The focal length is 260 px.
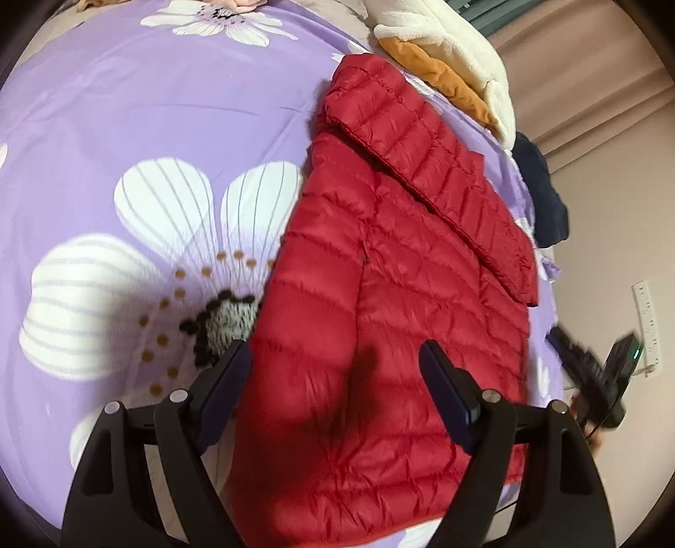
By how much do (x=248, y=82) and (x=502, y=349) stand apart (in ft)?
1.275

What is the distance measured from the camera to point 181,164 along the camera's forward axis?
0.456 feet

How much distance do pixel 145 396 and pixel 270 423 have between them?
6.4cm

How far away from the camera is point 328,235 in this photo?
166 mm

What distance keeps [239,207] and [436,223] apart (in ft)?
0.575

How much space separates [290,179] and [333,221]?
0.177ft

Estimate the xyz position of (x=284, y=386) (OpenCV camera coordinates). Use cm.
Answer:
(-2.7, 5.4, 11.9)

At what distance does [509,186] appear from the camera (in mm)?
520

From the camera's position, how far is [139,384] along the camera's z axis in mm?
90

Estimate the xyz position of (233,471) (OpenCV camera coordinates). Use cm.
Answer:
(-5.0, 9.3, 9.2)

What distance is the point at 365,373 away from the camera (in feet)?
0.477

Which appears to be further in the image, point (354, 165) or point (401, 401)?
point (354, 165)

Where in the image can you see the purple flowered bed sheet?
(127,127)

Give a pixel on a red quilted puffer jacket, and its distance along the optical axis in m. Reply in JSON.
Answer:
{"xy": [392, 304], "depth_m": 0.175}

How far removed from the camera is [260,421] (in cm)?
10.6

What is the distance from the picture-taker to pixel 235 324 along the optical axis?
0.430 feet

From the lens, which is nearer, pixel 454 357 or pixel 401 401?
pixel 401 401

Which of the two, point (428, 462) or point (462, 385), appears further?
point (428, 462)

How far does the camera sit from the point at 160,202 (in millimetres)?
125
